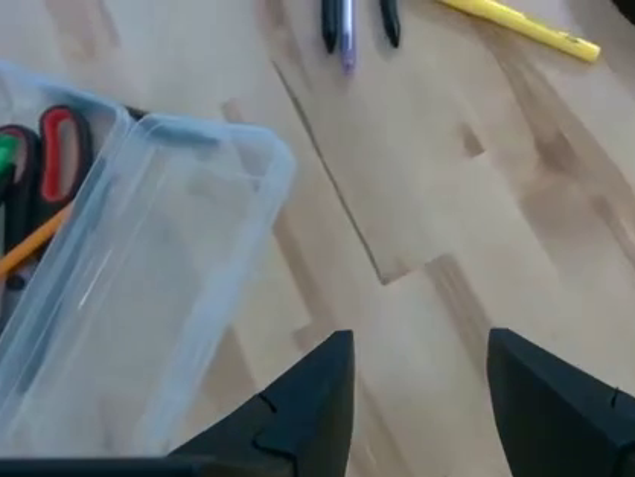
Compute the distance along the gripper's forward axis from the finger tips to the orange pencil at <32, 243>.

19 centimetres.

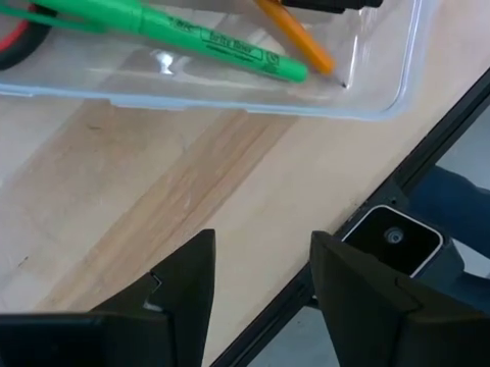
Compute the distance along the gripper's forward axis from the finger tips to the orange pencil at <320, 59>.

7 centimetres.

